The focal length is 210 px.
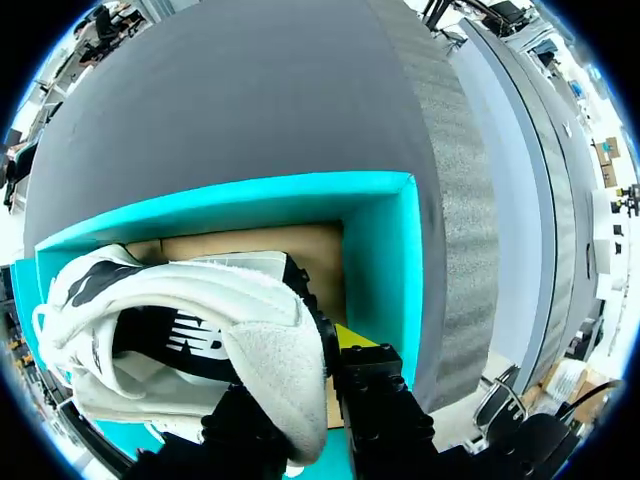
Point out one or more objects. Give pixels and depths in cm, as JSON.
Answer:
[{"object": "shoe", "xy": [179, 300], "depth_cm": 6.7}, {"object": "shoebox", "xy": [385, 250], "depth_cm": 10.6}]

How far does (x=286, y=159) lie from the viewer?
0.693ft

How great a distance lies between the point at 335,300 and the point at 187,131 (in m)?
0.274

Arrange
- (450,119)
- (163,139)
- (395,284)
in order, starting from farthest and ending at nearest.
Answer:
(450,119) → (163,139) → (395,284)

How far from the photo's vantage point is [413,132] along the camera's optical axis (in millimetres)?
219

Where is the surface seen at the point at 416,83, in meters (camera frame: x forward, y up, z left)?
(0.220, 0.240, -0.146)

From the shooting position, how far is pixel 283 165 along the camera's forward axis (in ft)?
0.693

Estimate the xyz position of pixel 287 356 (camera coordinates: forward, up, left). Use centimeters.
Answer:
(6.4, -3.8, 1.0)

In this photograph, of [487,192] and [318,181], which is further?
[487,192]

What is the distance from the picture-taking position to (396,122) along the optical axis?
218 mm

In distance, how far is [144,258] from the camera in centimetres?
19.8

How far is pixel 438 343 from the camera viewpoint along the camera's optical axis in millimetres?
230

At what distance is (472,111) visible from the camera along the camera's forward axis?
0.231 m

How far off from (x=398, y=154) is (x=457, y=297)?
198 mm

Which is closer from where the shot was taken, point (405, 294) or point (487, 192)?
point (405, 294)

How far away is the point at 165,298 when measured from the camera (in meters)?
0.067

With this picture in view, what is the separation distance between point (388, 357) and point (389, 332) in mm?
27

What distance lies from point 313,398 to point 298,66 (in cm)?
33.2
